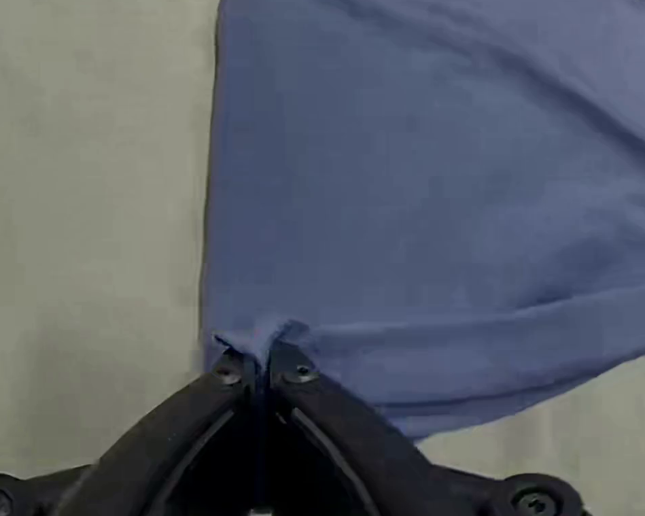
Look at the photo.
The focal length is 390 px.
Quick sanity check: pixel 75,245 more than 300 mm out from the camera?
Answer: no
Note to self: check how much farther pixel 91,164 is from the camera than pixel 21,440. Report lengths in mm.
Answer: About 36 mm further away.
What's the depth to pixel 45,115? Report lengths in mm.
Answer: Its depth is about 159 mm.
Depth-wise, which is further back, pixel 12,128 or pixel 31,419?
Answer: I think pixel 12,128.
